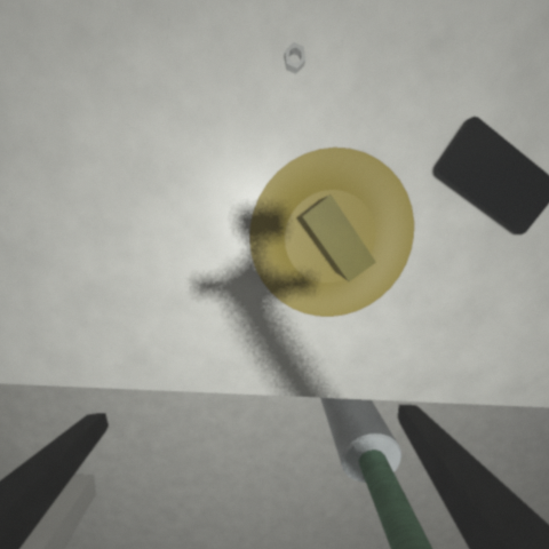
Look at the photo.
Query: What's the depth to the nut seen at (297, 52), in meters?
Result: 0.262 meters.
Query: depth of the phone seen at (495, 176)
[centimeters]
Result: 28.9 centimeters.
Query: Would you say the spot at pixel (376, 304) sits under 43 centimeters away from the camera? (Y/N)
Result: Y.
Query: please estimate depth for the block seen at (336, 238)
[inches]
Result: 9.8 inches.
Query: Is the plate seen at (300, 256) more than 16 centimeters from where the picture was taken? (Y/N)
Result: Y.
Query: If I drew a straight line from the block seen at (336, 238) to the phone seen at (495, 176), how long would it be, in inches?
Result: 8.3 inches.
